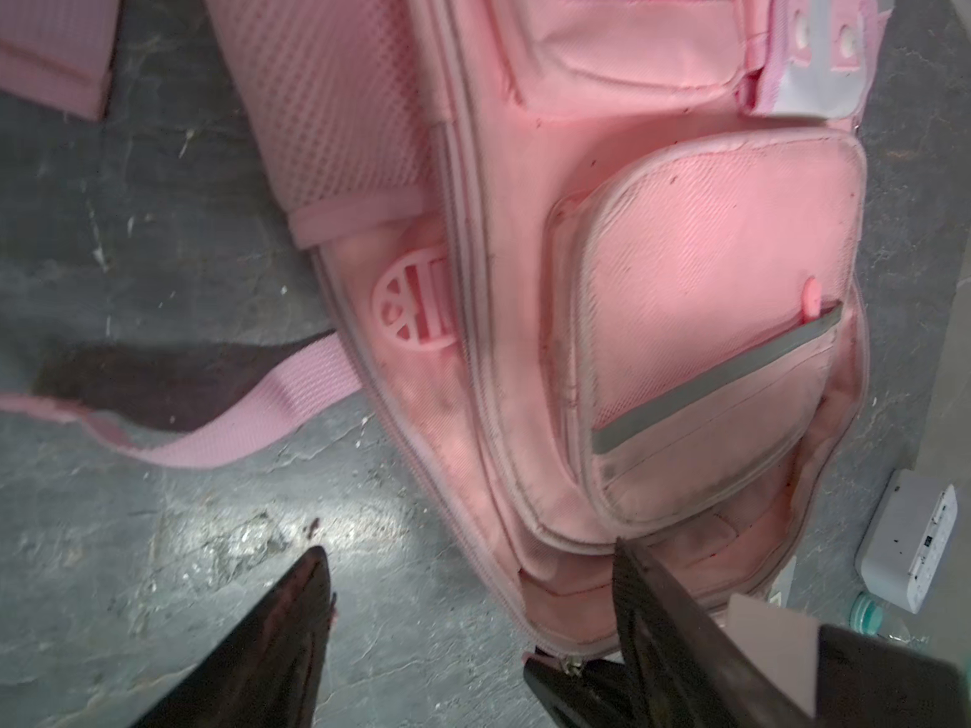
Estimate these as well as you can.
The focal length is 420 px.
gripper-frame vertical shift to the backpack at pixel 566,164 (cm; use signs: + is down):
-7
axial distance tip to the pink strap at pixel 312,380 (cm):
8
end effector approach offset of the backpack (cm):
9
the backpack left/right from fingers (cm; positive means right):
+3
